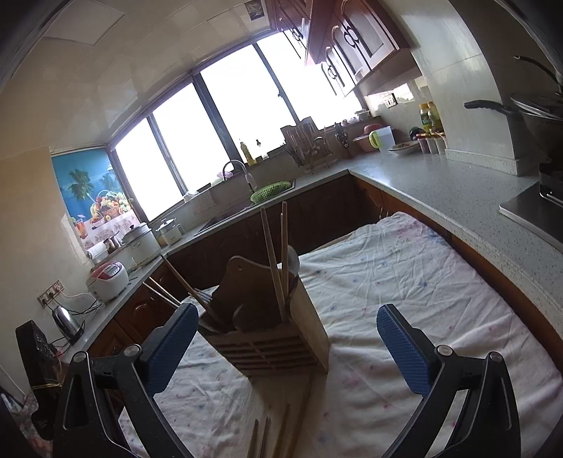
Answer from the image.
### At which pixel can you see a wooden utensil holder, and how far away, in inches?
(x=271, y=345), 9.2 inches

